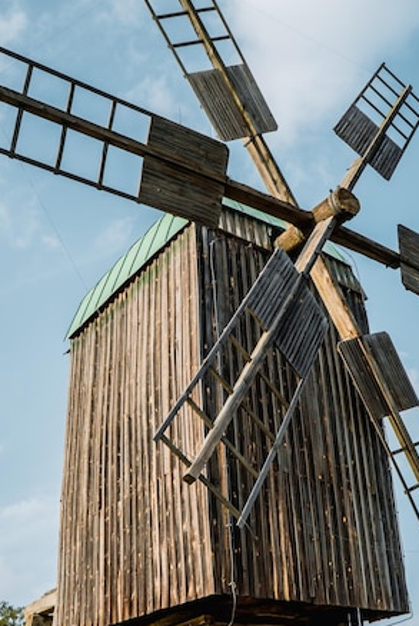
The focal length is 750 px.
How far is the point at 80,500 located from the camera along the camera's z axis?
45.0ft

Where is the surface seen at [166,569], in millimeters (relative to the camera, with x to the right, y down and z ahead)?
(-638, 3792, 10853)

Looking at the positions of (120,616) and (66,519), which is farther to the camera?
(66,519)

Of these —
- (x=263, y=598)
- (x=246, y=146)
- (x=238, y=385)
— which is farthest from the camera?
(x=246, y=146)

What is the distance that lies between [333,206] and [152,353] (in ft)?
13.3

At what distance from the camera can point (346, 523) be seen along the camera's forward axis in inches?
479

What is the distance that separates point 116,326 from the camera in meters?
14.3

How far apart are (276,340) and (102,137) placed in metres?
3.18

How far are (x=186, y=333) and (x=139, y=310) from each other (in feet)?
6.14

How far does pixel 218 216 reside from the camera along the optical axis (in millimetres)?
9644

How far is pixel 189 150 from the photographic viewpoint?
9416 mm

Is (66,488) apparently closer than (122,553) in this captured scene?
No

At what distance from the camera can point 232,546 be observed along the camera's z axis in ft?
34.0

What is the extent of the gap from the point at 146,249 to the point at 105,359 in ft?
7.39

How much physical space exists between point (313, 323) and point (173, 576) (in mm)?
4224

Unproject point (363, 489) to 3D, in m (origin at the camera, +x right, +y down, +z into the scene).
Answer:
(2.71, 3.10, 12.83)

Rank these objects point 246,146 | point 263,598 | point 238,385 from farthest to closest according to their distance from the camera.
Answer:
point 246,146 → point 263,598 → point 238,385

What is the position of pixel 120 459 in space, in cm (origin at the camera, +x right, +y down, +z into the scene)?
(-153, 253, 1283)

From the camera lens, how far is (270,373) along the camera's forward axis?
12.4 meters

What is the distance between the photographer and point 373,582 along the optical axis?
12.1 m

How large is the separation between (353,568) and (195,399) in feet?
12.8

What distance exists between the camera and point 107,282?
15562mm

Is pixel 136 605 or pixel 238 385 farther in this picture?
pixel 136 605
